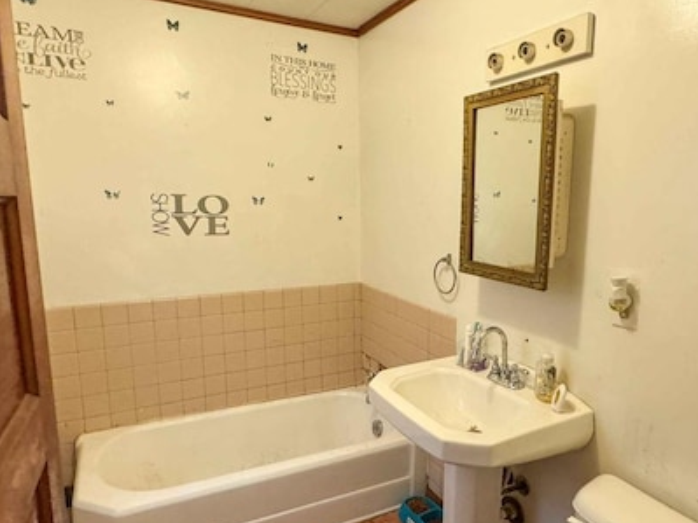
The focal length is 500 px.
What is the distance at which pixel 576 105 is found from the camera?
148 centimetres

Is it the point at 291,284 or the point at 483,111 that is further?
the point at 291,284

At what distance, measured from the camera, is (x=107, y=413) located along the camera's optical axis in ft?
8.14

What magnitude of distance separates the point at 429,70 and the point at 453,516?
176 centimetres

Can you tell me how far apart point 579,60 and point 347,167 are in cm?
153

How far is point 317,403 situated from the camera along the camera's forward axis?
2.81 meters

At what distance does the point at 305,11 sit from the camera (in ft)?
8.28

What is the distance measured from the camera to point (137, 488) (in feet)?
7.90

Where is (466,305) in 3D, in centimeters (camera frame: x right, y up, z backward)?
(49, -18, -202)

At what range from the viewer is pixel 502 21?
1.73m

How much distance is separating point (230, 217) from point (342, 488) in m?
1.41

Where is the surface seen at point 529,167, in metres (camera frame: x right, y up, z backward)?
(0.59, 0.30, -1.57)

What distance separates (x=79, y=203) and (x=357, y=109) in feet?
4.69

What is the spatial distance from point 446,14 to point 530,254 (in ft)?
3.58

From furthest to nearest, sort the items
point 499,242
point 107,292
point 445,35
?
1. point 107,292
2. point 445,35
3. point 499,242

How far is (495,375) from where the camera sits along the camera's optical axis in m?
1.77

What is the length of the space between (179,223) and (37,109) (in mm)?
705

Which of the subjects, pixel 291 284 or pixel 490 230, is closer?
pixel 490 230

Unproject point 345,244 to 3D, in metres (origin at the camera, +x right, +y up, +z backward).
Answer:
(0.00, 0.09, -2.87)

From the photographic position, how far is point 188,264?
8.42 ft

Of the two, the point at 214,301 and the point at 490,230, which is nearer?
the point at 490,230

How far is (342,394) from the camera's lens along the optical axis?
2.85 meters

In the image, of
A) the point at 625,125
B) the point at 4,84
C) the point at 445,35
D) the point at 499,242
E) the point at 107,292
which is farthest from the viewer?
the point at 107,292
